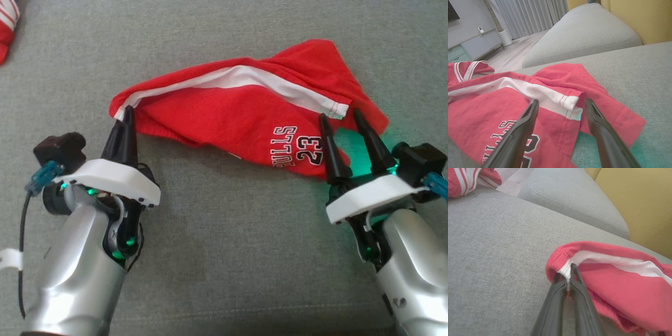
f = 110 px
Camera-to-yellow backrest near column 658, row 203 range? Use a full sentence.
Relative to the camera, the yellow backrest near column 658, row 203 sits at a depth of 0.516 meters.
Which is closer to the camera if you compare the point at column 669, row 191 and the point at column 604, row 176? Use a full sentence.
Of the point at column 604, row 176 and the point at column 669, row 191, the one nearer the lens is the point at column 669, row 191.
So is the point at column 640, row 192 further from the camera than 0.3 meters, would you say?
yes
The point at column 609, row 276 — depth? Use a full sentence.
The range from the camera to the point at column 609, row 276 is 0.127 meters.
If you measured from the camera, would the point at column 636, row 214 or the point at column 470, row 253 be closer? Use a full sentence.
For the point at column 636, row 214 versus the point at column 470, row 253, closer to the camera is the point at column 470, row 253.
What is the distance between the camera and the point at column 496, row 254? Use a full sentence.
The point at column 496, row 254 lies at roughly 0.139 meters from the camera.
